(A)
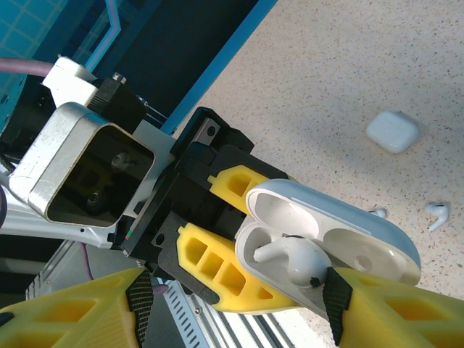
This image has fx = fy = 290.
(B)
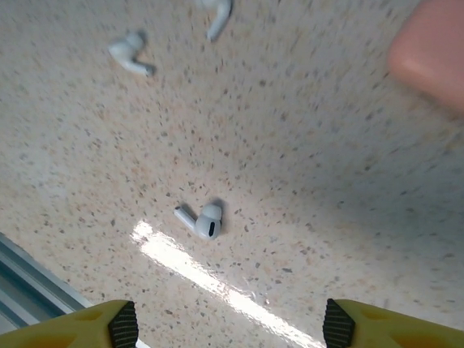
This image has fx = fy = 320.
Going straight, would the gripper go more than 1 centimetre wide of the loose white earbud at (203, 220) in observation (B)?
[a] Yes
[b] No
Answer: a
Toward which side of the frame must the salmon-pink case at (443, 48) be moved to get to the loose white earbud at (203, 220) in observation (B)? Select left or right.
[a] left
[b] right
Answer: a
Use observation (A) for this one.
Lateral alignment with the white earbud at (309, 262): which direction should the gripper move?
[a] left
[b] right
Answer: b
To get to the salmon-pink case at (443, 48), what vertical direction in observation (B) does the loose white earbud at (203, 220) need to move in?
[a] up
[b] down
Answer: a
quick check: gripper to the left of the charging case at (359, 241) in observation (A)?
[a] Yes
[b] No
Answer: a
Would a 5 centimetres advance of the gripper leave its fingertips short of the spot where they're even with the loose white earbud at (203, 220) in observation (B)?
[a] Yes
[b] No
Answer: a
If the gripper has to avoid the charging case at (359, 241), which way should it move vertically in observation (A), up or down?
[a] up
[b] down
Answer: b
